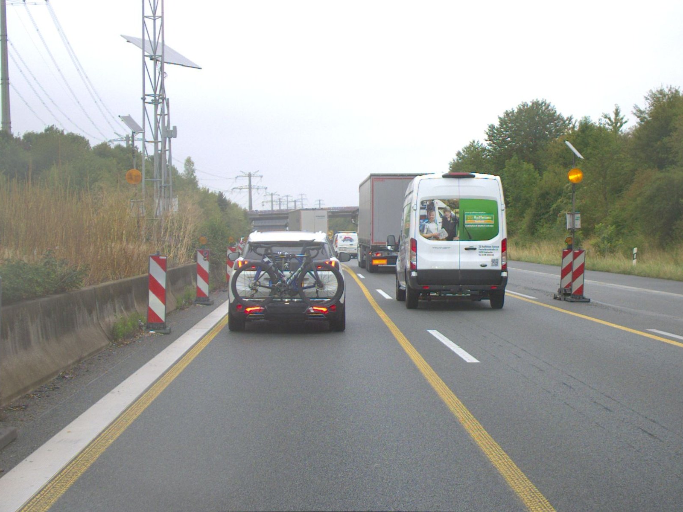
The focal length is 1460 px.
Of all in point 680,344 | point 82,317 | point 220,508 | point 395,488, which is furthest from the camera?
point 680,344

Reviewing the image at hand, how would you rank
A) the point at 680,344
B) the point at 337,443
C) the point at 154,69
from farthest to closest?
the point at 154,69
the point at 680,344
the point at 337,443

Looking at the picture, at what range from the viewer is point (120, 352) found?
60.7 ft

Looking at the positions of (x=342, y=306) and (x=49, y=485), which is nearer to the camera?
(x=49, y=485)

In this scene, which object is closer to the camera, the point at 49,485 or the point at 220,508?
the point at 220,508

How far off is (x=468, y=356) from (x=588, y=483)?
30.4 feet

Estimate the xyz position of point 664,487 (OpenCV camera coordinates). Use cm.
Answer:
(196, 140, 893)

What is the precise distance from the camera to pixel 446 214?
94.8ft

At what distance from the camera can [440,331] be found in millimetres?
23106

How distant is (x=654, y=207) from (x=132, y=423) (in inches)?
2307

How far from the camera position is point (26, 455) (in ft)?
32.7

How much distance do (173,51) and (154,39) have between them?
67 centimetres

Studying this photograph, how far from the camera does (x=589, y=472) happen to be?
944 centimetres

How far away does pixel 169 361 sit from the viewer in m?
17.3

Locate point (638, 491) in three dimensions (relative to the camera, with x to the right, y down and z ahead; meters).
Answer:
(1.76, 1.38, 8.68)

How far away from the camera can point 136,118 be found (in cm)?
3312

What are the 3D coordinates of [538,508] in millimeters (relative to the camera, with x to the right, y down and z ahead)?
(1100, 1404, 8191)

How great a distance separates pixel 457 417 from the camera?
40.1 feet

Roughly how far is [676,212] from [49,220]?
52637 mm

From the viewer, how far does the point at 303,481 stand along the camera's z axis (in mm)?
9093

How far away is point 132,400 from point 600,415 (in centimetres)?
420

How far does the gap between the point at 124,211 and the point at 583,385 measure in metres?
14.4

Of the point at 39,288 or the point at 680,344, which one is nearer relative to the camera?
the point at 39,288
